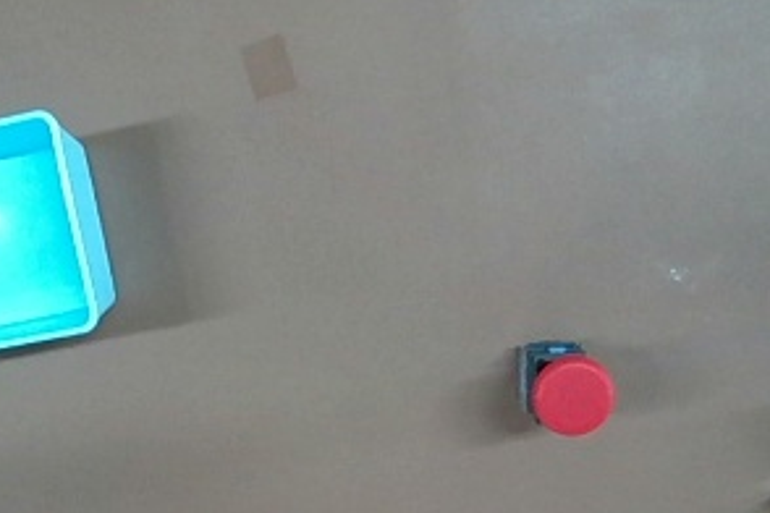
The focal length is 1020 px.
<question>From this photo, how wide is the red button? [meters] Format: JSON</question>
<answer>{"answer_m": 0.04}</answer>
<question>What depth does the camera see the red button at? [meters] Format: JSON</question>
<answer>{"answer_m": 0.48}</answer>
